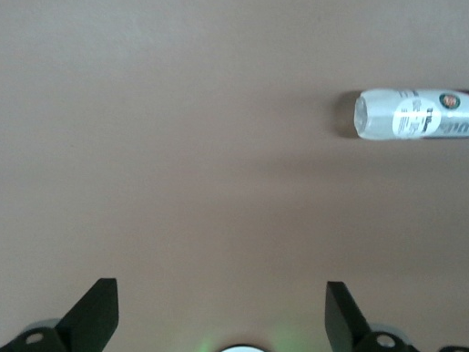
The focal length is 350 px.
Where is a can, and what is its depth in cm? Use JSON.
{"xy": [386, 114], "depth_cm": 50.0}
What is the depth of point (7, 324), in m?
0.68
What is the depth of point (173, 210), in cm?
61.1
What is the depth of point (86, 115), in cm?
55.9
